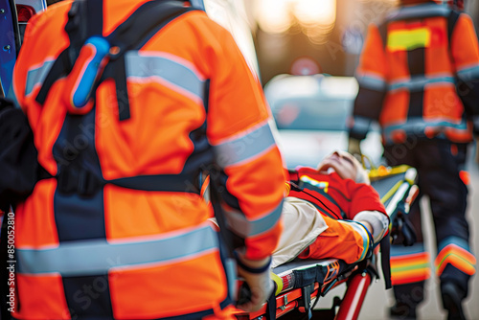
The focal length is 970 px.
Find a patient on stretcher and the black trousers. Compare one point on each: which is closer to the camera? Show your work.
Patient on stretcher: at (330, 213), depth ≈ 376.5 cm
Black trousers: at (442, 207), depth ≈ 487.0 cm
Comparison: 376.5 < 487.0
Closer to the camera: patient on stretcher
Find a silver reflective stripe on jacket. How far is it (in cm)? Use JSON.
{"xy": [166, 73], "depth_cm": 229.6}
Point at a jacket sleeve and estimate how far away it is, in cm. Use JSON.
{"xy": [245, 152], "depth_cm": 235.8}
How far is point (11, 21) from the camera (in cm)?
306.5
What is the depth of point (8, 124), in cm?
238.3
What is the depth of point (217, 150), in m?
2.37
